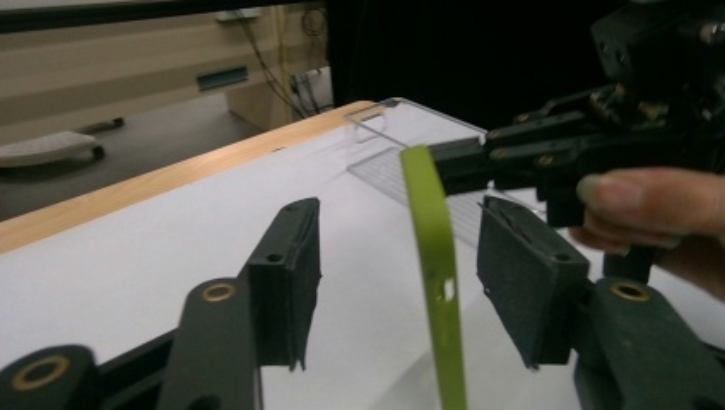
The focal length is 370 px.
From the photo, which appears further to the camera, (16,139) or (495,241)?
(16,139)

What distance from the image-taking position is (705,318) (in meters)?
0.302

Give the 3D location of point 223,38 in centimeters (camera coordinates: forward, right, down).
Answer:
(141.8, -53.9, -64.1)

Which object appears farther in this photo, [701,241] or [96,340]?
[96,340]

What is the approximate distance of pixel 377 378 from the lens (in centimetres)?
25.9

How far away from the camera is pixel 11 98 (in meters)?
1.084

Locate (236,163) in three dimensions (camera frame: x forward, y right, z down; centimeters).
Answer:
(52.8, -18.0, -6.0)

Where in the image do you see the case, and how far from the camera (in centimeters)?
[431, 257], 14.1 centimeters

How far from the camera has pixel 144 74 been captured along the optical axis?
129.1 cm

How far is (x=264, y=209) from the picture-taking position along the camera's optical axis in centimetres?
41.2

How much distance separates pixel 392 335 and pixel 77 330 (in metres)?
0.243

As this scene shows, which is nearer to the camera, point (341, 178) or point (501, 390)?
point (501, 390)

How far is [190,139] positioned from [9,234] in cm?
159.6

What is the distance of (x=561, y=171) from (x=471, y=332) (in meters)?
0.167

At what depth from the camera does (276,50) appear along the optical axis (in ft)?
5.232

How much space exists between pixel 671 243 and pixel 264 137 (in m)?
0.530

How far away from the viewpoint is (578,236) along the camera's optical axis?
20.7 centimetres

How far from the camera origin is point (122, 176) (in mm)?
1582

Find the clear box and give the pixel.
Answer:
[402,135]
